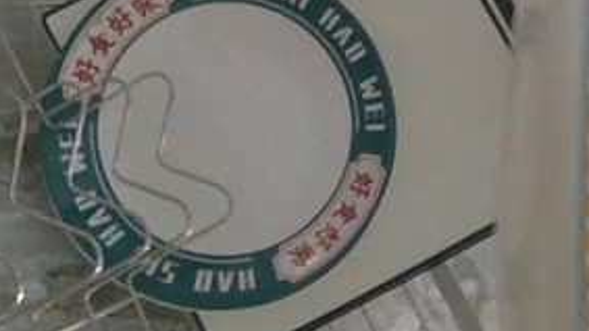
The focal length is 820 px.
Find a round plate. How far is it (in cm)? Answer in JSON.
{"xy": [217, 138], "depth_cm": 42.5}
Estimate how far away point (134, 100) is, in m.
0.423
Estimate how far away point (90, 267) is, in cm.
42.5
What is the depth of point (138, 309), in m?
0.410
